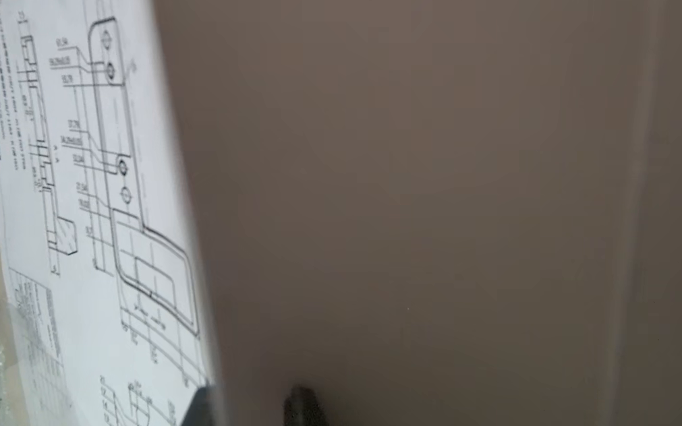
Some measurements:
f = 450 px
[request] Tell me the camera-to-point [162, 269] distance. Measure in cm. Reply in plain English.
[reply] Its depth is about 11.9 centimeters.
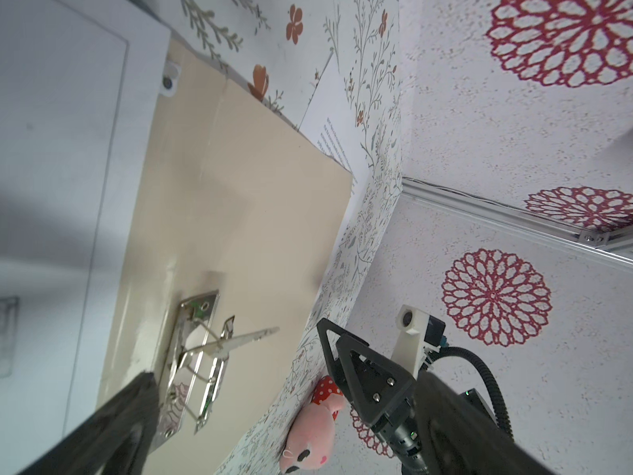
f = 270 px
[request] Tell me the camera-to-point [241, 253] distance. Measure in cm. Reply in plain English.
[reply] Its depth is about 16.8 centimeters.
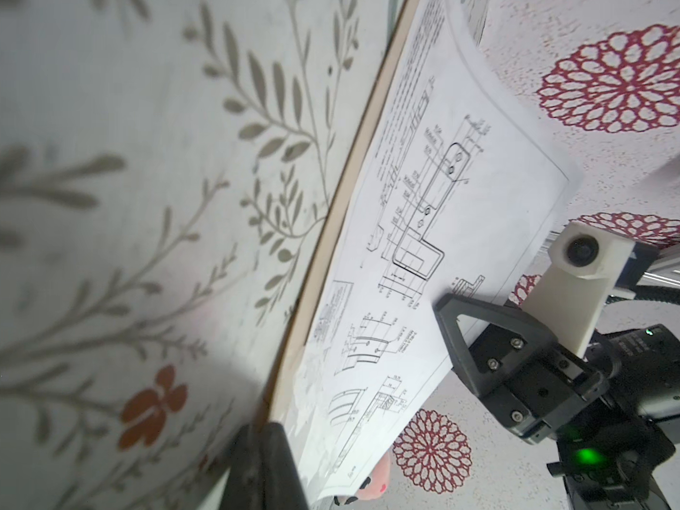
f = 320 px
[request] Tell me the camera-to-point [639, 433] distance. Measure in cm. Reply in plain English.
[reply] Its depth is about 28.4 centimeters.
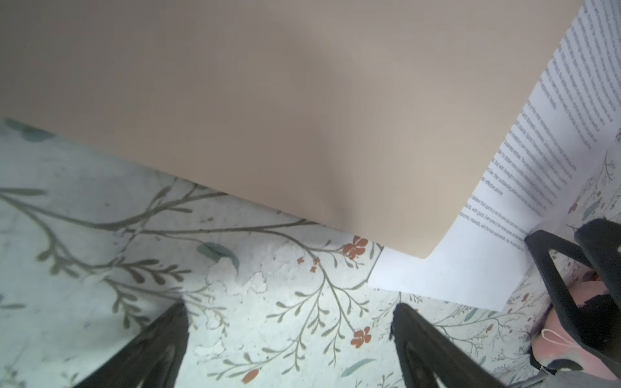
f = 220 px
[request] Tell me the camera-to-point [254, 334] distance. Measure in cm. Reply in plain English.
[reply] Its depth is about 11.5 centimeters.
